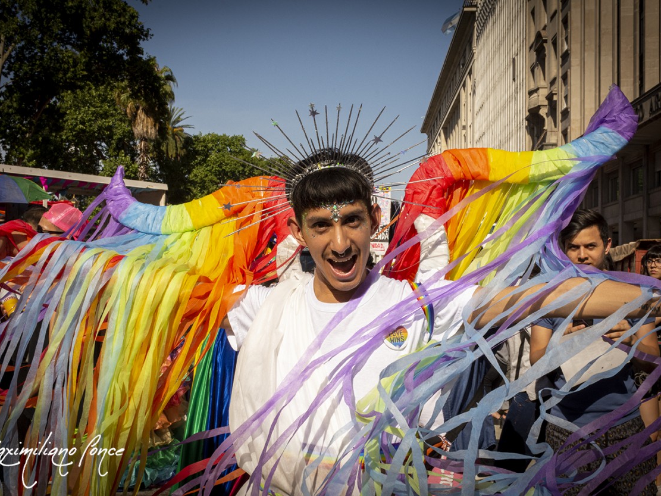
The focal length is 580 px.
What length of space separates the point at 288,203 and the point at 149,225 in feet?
3.42

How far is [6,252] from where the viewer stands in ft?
7.94

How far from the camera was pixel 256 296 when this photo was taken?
86.1 inches

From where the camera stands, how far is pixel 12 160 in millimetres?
15218

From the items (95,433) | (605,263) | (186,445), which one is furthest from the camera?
(605,263)

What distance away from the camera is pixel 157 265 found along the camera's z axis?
2544mm

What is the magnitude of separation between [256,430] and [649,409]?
2.27m

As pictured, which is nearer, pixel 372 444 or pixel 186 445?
pixel 372 444

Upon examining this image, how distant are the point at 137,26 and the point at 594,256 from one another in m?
16.1

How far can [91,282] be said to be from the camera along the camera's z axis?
2.33m

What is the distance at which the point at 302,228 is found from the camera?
2.11 metres

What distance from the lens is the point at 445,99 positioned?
64.4 meters

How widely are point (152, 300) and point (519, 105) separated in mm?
31541

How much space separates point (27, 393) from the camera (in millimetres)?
2182

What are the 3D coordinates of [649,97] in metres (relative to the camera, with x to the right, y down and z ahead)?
(9.35, -4.40, 17.06)

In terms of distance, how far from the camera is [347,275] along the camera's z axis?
195cm

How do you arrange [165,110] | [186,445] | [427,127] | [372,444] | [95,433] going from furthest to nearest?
[427,127]
[165,110]
[186,445]
[95,433]
[372,444]

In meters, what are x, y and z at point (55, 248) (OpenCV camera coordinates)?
(-1.14, 0.00, 2.41)

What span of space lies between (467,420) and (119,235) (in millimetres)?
2499

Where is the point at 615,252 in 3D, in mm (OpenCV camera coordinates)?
(5636, 94, 11530)

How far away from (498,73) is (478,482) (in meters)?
38.7

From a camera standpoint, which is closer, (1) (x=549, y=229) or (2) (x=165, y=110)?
(1) (x=549, y=229)

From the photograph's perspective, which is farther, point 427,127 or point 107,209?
point 427,127
